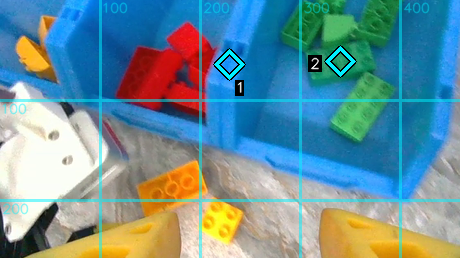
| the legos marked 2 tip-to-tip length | 6.4 cm |
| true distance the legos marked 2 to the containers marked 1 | 13.6 cm |
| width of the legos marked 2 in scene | 3.5 cm |
